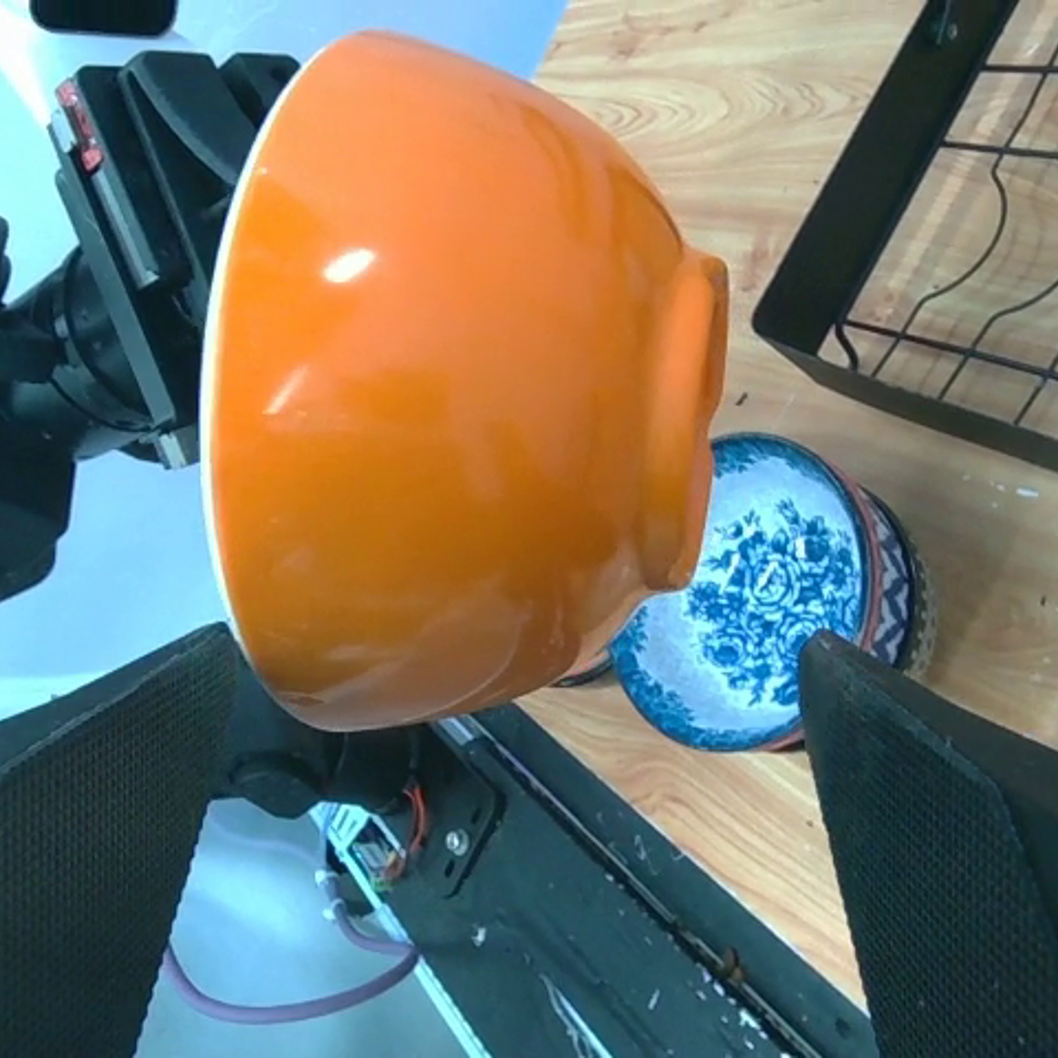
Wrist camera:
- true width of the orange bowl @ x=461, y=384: 6.8 cm
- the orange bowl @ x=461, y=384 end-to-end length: 9.5 cm
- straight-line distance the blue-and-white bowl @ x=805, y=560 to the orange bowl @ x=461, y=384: 28.9 cm
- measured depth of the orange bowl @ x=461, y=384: 11.6 cm
